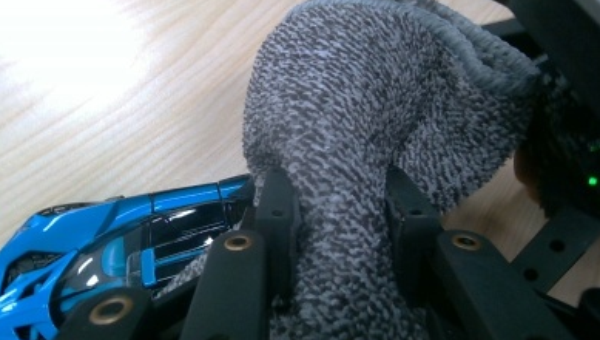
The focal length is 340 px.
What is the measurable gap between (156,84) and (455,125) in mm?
158

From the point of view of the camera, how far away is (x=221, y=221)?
0.347 feet

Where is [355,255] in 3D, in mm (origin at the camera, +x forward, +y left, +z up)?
(73, -12, -19)

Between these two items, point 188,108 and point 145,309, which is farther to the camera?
point 188,108

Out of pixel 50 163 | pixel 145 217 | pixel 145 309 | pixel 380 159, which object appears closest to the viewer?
pixel 145 309

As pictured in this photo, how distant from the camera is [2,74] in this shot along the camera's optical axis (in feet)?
0.578

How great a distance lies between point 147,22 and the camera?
21.1 cm

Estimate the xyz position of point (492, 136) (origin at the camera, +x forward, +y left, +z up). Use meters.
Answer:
(0.095, -0.055, 0.009)

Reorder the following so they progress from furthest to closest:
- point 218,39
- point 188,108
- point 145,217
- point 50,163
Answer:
point 218,39 > point 188,108 > point 50,163 > point 145,217

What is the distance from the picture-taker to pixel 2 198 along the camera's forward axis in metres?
0.143

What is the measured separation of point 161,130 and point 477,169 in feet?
0.474

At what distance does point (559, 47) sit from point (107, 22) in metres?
0.231

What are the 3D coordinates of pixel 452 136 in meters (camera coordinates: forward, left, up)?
(0.097, -0.044, 0.010)

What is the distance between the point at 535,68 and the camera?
3.60 inches

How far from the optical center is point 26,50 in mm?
187

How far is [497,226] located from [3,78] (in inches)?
10.48

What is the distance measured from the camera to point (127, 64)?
0.626 feet

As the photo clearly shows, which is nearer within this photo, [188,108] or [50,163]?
[50,163]

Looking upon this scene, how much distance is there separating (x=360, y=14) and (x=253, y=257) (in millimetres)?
76

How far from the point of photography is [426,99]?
100 mm

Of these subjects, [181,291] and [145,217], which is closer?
[181,291]

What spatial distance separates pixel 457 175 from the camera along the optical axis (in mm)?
94

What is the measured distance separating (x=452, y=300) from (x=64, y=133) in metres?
0.181
